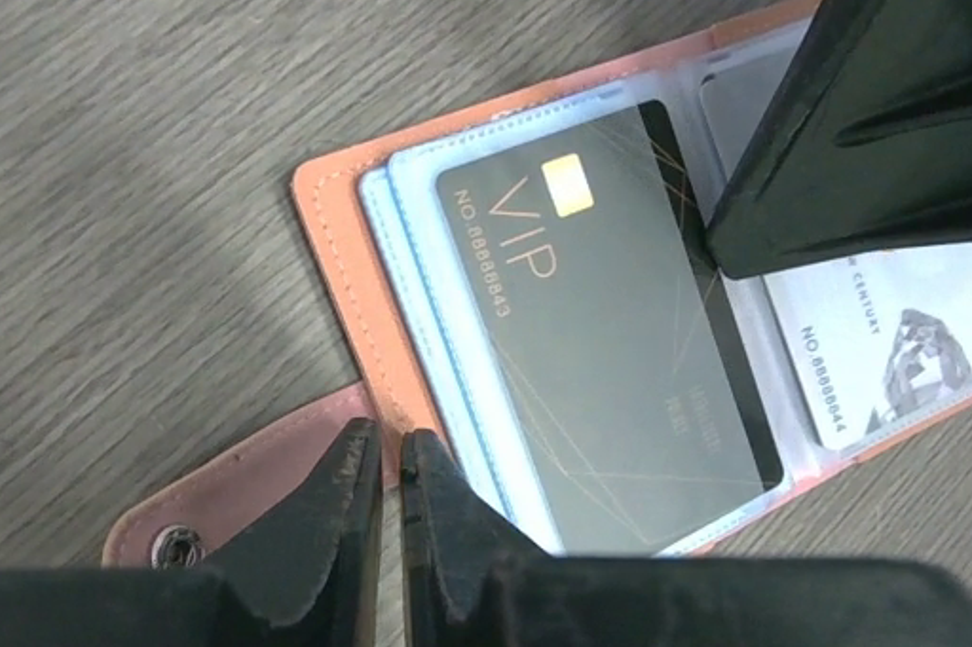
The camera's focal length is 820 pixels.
> To move the view from the black VIP credit card seen at x=576, y=222 over to the white VIP card seen at x=895, y=315, should the camera pan right or left?
Right
> If the photo is flipped horizontally, on which side of the black VIP credit card seen at x=576, y=222 would the white VIP card seen at x=895, y=315 appear: left or right?
Left
